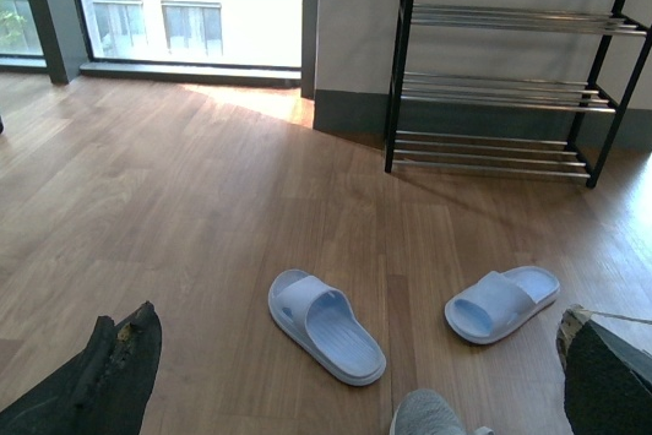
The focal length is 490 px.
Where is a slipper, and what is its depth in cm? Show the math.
Position in the image: (315, 315)
Opposite edges: (306, 351), (349, 303)
Size in the image = √((349 − 306)² + (351 − 303)²) = 64 px
Actual size ≈ 9.8 cm
Distance from the camera = focal length × actual size / size in the image = 490 × 9.8 / 64 = 75.0 cm
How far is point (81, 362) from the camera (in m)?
0.08
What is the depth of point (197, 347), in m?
0.73
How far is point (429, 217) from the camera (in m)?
1.02
